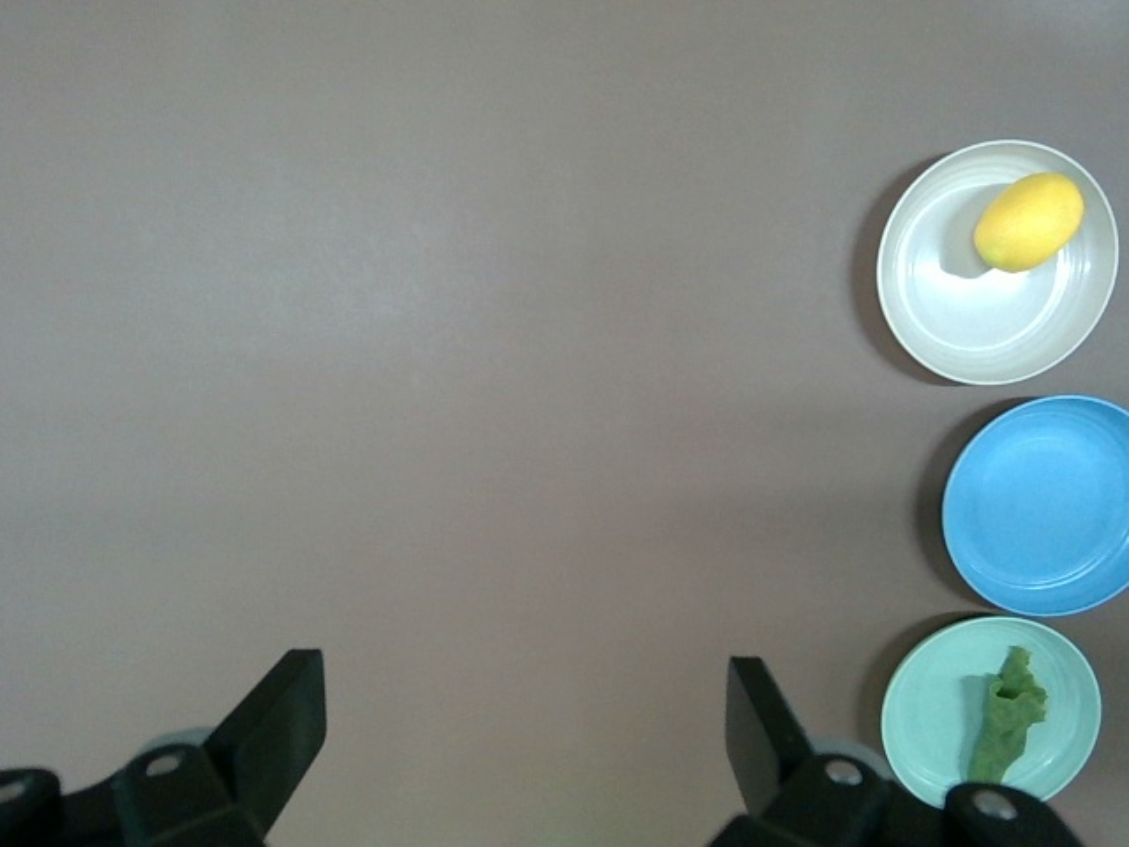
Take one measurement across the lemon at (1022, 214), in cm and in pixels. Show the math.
Physical span ≈ 6.0 cm
Edges: (1001, 193), (1057, 249)
Span in the image = √((1057 − 1001)² + (249 − 193)²) = 79 px
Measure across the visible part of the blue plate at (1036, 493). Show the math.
Physical span ≈ 19.2 cm
Edges: (1035, 401), (1035, 614)
Span in the image = 614 − 401 = 213 px
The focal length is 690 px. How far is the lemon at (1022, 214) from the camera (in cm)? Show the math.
Depth = focal length × physical span / span in the image = 690 × 6.0 / 79 = 52.4 cm
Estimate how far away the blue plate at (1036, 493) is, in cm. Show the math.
Depth = focal length × physical span / span in the image = 690 × 19.2 / 213 = 62.2 cm
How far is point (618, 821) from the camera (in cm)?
65.6
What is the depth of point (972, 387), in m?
0.595
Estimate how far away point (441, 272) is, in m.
0.586
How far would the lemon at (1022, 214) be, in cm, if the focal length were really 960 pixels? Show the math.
Depth = focal length × physical span / span in the image = 960 × 6.0 / 79 = 72.9 cm
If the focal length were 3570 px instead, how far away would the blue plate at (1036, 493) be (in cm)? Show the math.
Depth = focal length × physical span / span in the image = 3570 × 19.2 / 213 = 321.8 cm
